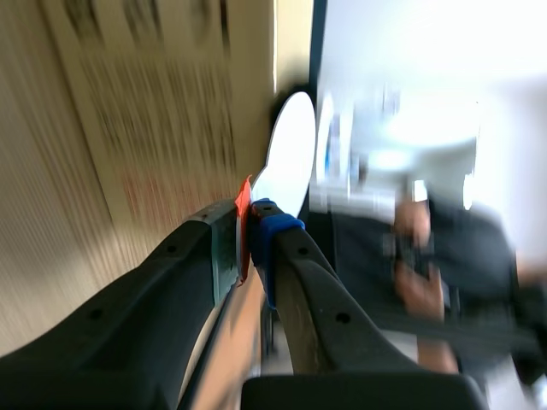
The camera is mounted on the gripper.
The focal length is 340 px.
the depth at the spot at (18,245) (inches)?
5.8
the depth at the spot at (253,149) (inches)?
6.0
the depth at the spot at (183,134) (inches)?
6.2
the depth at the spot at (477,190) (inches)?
96.6
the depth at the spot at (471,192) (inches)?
96.9
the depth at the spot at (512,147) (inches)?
94.8
